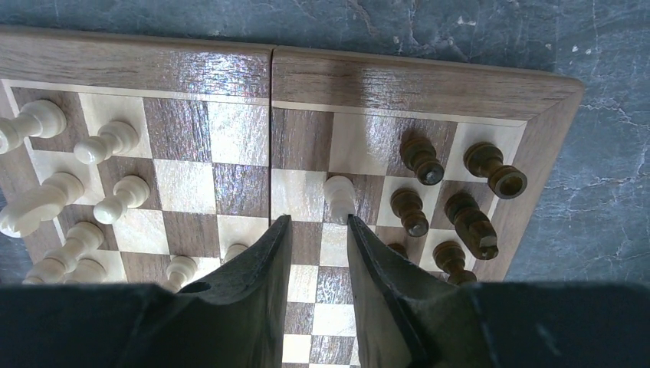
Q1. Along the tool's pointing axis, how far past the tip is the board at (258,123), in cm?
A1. 4.0 centimetres from the fingertips.

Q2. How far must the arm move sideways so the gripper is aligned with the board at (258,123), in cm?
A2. For the board at (258,123): 2.8 centimetres left.

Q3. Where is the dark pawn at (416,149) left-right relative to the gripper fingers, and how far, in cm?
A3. Roughly 4.5 centimetres right for the dark pawn at (416,149).

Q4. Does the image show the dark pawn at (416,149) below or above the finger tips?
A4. The dark pawn at (416,149) appears above the finger tips in the image.

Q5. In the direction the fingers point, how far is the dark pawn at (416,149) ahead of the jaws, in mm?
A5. The dark pawn at (416,149): 27 millimetres.

